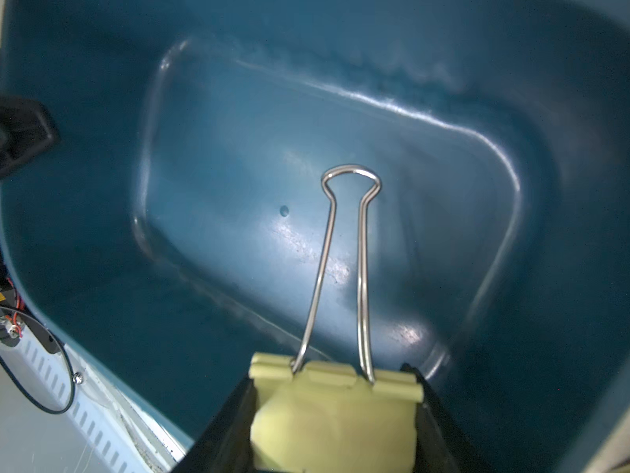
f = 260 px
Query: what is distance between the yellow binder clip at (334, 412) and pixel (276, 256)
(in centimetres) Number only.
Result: 9.4
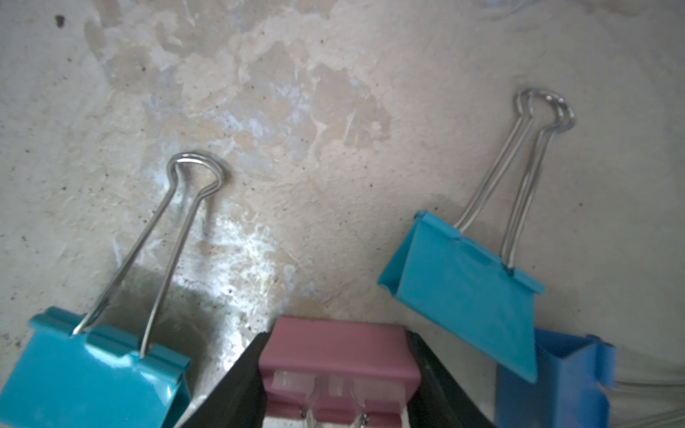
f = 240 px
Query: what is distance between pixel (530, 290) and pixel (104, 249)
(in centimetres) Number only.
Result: 16.9
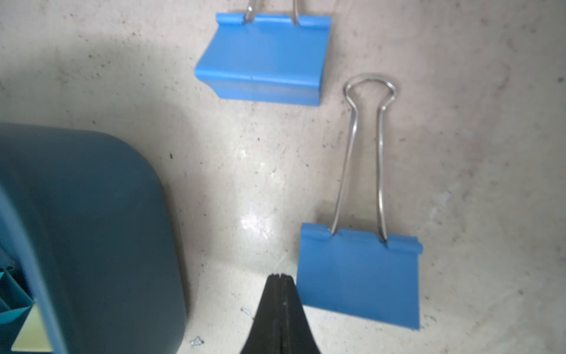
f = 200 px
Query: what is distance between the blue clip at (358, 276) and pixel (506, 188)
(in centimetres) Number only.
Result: 7.3
